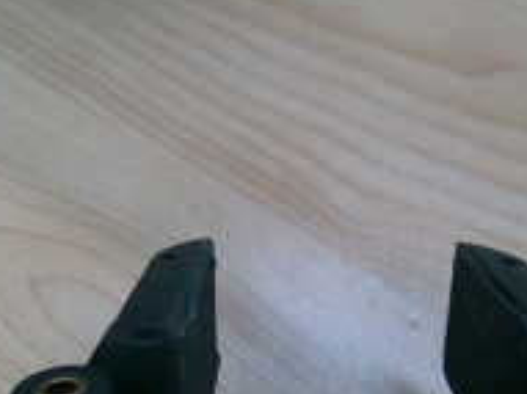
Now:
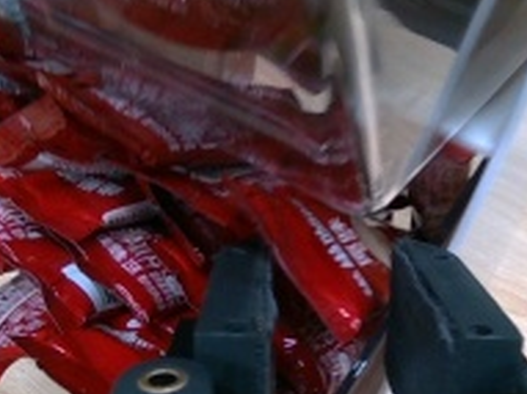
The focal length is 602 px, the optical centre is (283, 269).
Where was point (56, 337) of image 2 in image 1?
out of view
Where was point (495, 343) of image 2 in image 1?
on the gripper
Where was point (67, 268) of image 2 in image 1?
out of view
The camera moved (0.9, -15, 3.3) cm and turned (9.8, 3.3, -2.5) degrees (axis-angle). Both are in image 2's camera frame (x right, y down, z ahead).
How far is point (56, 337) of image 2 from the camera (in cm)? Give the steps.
Match in image 1: out of view, so can't triangulate
Depth by eye ~ 11.2 cm
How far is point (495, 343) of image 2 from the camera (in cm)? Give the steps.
Match in image 1: it moves with the camera, so can't triangulate
Depth by eye ~ 7.4 cm
